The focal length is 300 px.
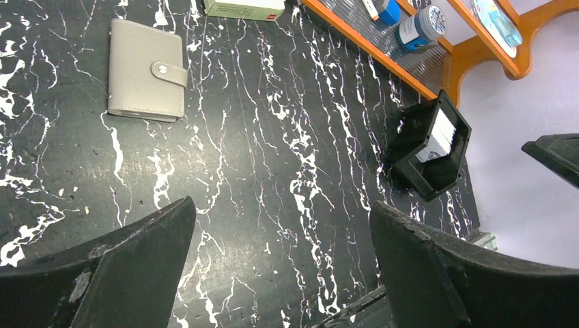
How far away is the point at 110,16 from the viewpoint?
13.08 inches

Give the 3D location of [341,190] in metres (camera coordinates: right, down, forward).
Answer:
(0.095, 0.039, 0.491)

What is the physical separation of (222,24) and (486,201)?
752 millimetres

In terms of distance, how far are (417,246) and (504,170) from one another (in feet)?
2.567

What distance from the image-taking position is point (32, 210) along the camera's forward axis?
0.275 m

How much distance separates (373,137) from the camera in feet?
1.811

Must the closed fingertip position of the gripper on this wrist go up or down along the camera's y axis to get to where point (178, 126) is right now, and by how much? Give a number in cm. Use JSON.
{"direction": "up", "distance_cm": 6.7}

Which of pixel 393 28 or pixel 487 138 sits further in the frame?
pixel 487 138

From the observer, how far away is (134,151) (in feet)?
1.079

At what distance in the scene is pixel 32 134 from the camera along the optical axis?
282mm

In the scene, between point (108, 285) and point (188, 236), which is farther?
point (188, 236)

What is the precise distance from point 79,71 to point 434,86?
68.9cm

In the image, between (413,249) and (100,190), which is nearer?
(413,249)

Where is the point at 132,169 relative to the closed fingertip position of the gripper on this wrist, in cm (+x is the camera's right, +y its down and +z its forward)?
(-16.6, -1.5, 17.7)

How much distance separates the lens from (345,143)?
51.0cm

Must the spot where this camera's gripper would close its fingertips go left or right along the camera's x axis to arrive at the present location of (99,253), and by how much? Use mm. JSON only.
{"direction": "left", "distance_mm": 48}

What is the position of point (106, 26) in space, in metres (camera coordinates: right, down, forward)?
(-0.201, -0.158, 0.329)

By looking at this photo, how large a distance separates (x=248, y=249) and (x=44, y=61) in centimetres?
30.5

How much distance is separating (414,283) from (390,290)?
2.5 centimetres

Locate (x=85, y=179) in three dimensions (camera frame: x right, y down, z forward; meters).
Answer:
(-0.204, 0.013, 0.301)

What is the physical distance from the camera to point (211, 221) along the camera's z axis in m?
0.366

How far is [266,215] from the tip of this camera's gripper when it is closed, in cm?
26.5

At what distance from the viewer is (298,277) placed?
424 mm

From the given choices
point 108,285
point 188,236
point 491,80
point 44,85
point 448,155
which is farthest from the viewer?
point 491,80

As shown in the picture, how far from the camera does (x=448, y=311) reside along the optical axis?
7.6 centimetres

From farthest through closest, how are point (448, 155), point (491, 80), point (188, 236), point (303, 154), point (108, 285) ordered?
point (491, 80), point (448, 155), point (303, 154), point (188, 236), point (108, 285)

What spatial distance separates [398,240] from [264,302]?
327 millimetres
